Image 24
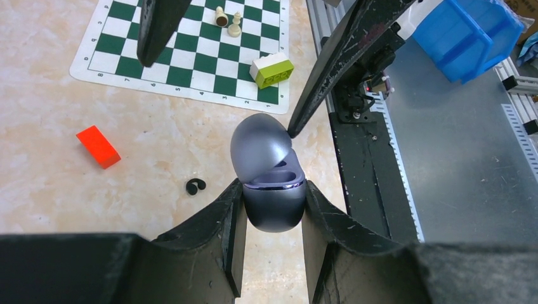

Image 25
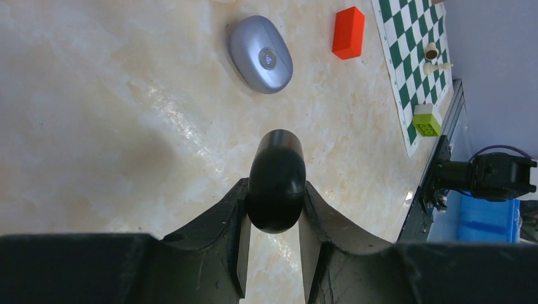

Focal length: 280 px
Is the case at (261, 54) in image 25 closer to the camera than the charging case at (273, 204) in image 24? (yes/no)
No
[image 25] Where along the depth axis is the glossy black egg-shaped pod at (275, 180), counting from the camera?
106 millimeters
